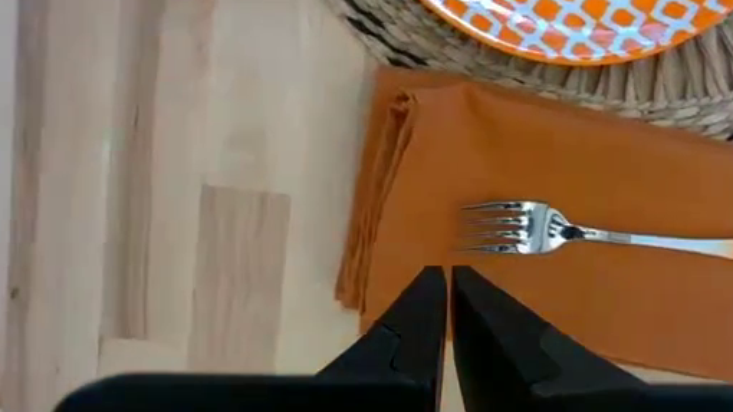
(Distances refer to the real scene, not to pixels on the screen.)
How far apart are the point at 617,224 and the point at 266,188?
156 millimetres

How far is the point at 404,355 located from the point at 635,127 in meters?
0.178

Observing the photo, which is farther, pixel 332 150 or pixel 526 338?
pixel 332 150

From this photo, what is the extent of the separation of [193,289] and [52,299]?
0.062 metres

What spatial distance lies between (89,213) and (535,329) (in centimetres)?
20.6

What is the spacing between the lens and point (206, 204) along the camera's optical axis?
213 mm

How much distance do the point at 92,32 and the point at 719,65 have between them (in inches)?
10.94

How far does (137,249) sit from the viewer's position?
0.707ft

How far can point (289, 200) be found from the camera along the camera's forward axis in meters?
0.213

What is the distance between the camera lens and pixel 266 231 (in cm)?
21.5

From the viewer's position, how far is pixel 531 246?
0.641 ft

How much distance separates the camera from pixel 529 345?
6.4cm

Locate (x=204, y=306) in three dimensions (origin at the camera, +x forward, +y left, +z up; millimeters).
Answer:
(218, 73, -46)

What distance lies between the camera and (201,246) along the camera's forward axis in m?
0.215

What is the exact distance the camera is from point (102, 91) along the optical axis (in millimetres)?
208

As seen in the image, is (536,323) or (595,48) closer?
(536,323)

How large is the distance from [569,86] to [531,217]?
0.064 m

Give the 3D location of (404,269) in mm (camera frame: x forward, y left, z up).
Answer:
(193, -16, -26)

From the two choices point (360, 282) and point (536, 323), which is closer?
point (536, 323)

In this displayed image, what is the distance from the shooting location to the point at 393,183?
185mm

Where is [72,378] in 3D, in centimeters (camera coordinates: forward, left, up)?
(22.2, 13.4, -7.9)
